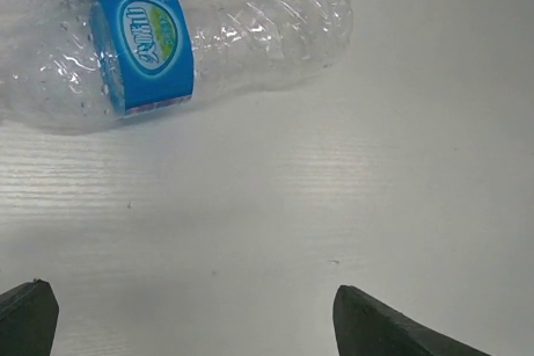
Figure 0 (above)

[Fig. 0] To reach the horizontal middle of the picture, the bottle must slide right.
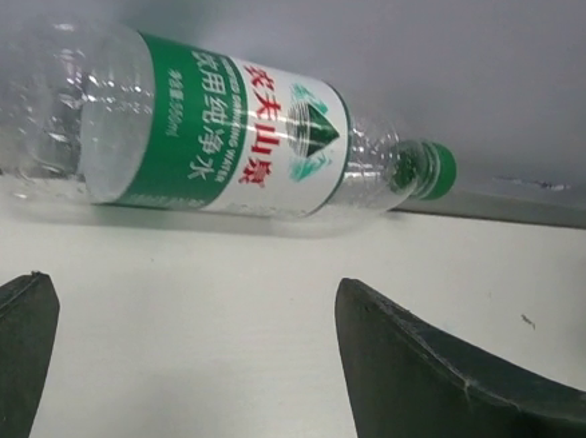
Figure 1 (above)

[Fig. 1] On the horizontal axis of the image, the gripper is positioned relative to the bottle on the right.
